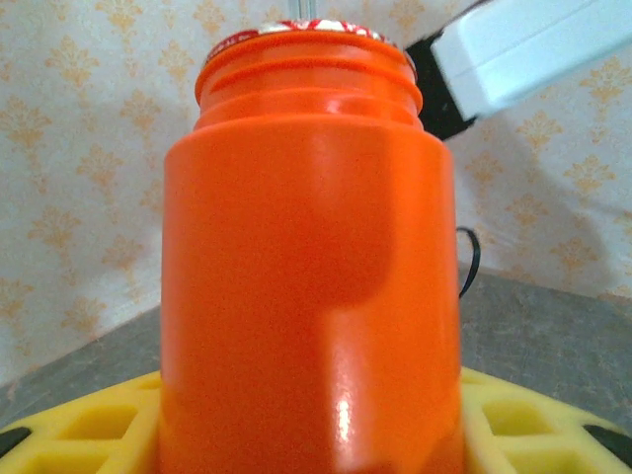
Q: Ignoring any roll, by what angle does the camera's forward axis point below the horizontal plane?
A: Roughly 21°
